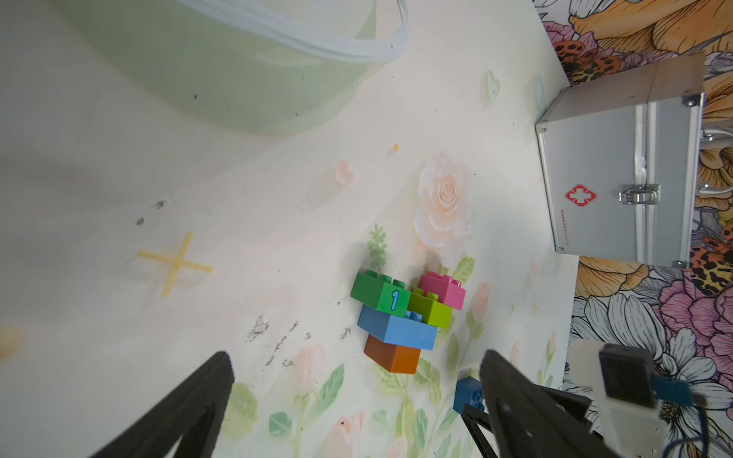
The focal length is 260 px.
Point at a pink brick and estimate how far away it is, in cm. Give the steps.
Location: (442, 289)
Opposite edges: (420, 278), (464, 298)
Size in the image = sqrt((464 - 420)^2 + (298 - 278)^2) = 48 px
Actual size: about 4.5 cm
Depth = focal length * actual size / size in the image = 260 * 4.5 / 48 = 24.4 cm
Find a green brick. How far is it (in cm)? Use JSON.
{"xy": [377, 293], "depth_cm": 18.7}
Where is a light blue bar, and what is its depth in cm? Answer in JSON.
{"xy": [397, 329], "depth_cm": 19.5}
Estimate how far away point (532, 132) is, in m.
0.42
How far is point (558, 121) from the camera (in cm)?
39.3
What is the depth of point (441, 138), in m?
0.27
